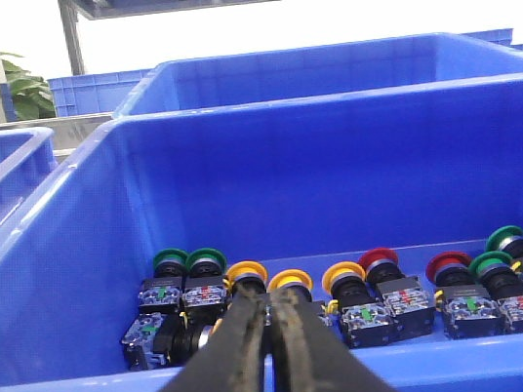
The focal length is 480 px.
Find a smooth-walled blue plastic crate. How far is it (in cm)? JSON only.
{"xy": [413, 60], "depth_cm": 69.3}
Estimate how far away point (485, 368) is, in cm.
13.8
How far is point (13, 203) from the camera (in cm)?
32.7
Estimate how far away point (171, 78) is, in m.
0.68
